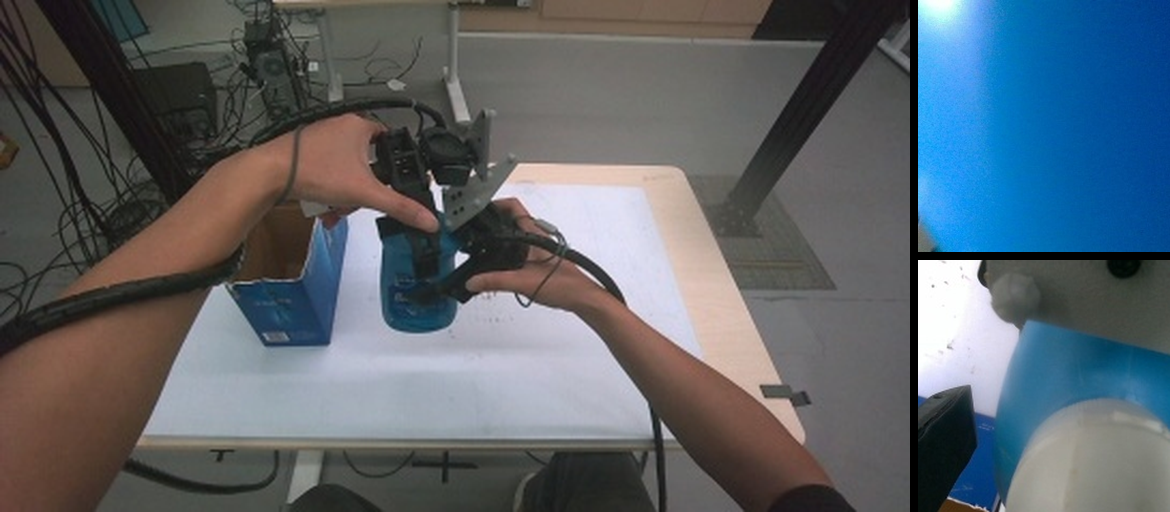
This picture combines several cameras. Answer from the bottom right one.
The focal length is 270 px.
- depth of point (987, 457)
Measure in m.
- 0.304 meters
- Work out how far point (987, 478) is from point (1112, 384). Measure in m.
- 0.230 meters
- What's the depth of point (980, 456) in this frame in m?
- 0.302 meters
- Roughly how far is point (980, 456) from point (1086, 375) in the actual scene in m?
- 0.251 meters
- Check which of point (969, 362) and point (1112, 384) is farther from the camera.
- point (969, 362)
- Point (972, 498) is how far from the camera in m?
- 0.245 meters
